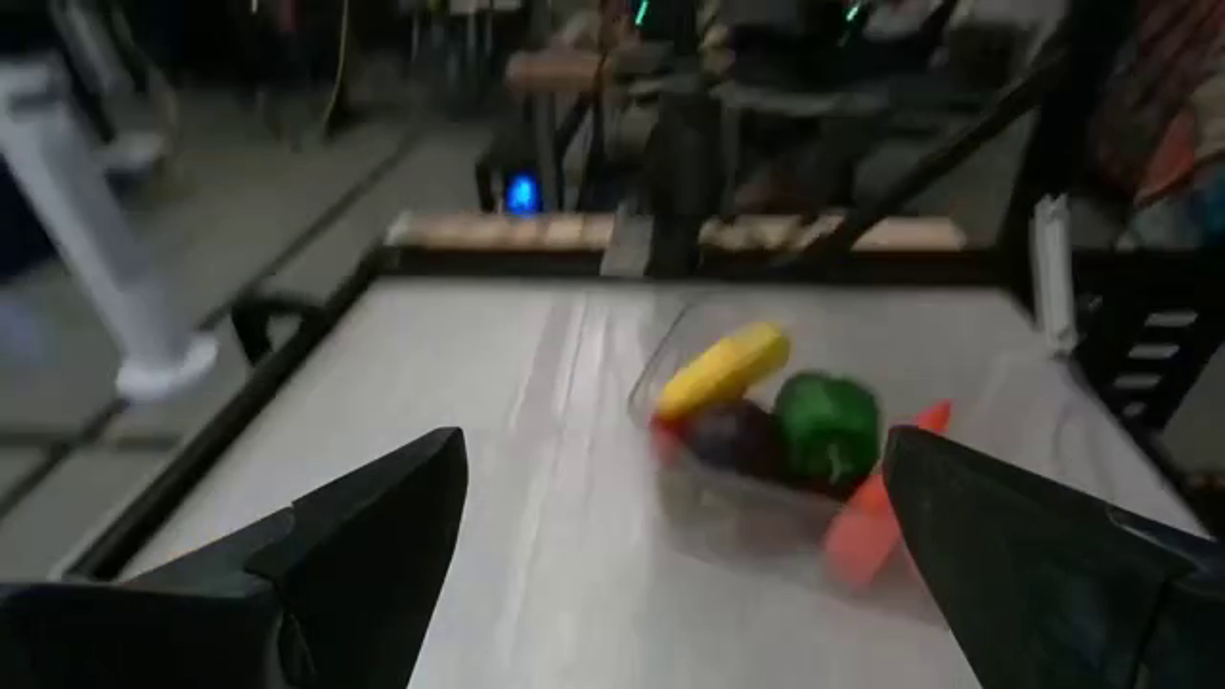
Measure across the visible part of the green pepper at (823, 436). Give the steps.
Physical size ≈ 7.1 cm
Edge pixels: (815, 476), (838, 375)
Size in pixels = √((838 − 815)² + (476 − 375)²) = 104 px
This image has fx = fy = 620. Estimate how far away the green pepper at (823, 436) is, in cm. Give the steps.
Depth = focal length × physical size ÷ size in pixels = 620 × 7.1 ÷ 104 = 42.3 cm
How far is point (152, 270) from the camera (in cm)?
191.5
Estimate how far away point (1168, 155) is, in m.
2.29
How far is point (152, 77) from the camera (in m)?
4.29
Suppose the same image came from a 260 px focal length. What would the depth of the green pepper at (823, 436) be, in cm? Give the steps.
Depth = focal length × physical size ÷ size in pixels = 260 × 7.1 ÷ 104 = 17.8 cm
